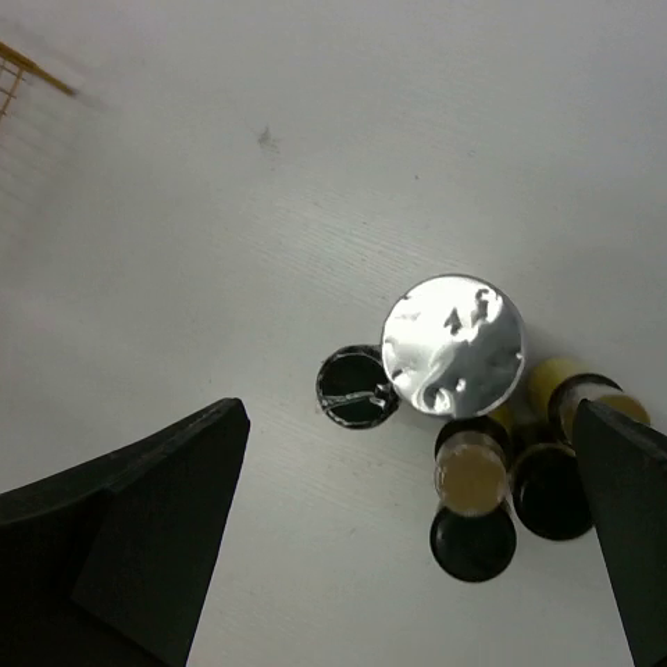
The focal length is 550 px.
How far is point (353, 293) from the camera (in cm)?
37.1
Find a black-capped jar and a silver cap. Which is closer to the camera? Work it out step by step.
Black-capped jar: at (357, 385), depth ≈ 26.2 cm
Silver cap: at (452, 343), depth ≈ 21.3 cm
Comparison: 21.3 < 26.2
Closer to the camera: silver cap
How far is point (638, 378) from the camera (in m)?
0.347
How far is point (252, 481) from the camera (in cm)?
37.9
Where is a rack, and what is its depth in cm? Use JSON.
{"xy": [9, 70], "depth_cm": 40.5}
